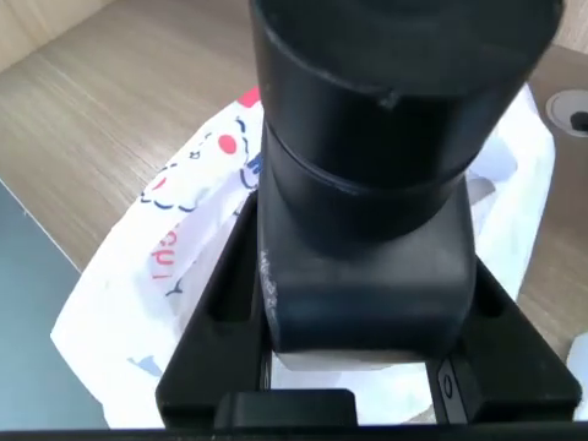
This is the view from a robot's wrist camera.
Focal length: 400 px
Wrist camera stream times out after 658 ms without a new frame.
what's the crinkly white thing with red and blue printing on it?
It looks like a printed plastic bag.
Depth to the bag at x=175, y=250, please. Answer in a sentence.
Its depth is about 0.205 m.
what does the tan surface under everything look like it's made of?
It looks like wood or a wood-grain laminate.
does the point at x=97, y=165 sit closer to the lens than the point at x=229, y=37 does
Yes.
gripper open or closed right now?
It's open, with the two fingers apart on either side of the dark object.
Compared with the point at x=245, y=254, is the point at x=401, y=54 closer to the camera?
Yes.
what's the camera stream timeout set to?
658 ms
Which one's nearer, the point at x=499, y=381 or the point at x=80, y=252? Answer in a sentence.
That would be the point at x=499, y=381.
